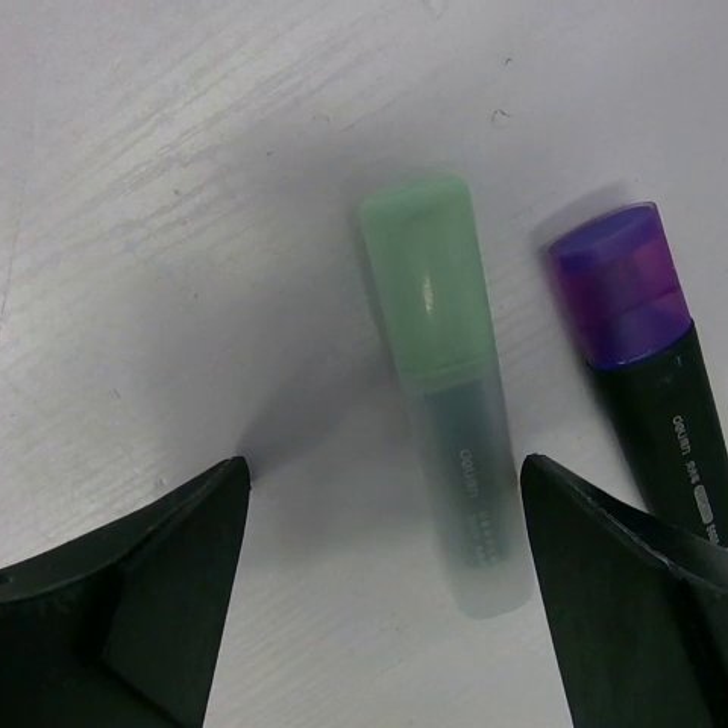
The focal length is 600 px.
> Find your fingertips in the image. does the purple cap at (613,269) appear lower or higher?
Higher.
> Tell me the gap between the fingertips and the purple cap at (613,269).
69 millimetres.
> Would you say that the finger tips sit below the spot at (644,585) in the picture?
No.
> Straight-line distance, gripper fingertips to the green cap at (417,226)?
54 millimetres.
